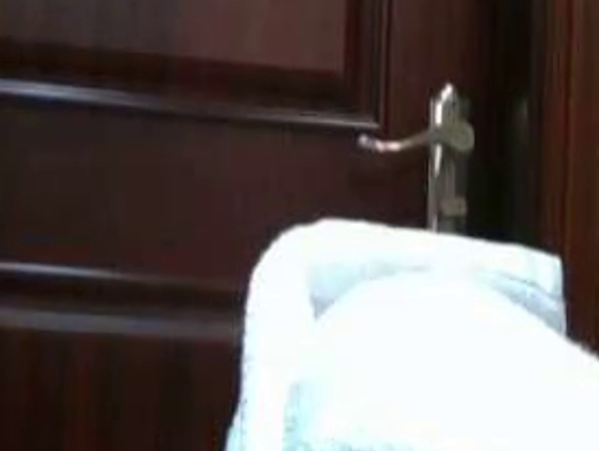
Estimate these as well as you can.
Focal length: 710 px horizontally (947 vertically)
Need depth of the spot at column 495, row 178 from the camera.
Approximately 73.2 centimeters
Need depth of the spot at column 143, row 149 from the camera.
Approximately 73.3 centimeters
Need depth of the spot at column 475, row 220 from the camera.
Approximately 74.6 centimeters
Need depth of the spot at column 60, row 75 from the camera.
Approximately 73.0 centimeters
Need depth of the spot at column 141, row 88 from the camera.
Approximately 73.7 centimeters
